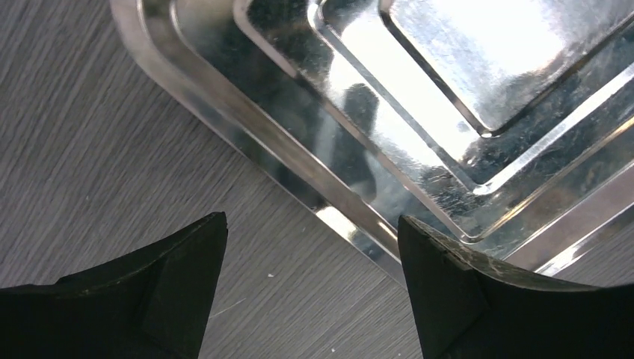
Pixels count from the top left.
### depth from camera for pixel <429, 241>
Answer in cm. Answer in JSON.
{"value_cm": 11}

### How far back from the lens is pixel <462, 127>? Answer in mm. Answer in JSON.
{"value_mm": 160}

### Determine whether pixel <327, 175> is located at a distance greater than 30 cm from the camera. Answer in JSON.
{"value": false}

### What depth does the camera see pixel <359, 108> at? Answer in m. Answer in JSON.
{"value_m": 0.15}

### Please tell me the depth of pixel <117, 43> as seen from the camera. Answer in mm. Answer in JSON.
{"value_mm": 141}

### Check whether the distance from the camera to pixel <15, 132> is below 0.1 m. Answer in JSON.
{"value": false}

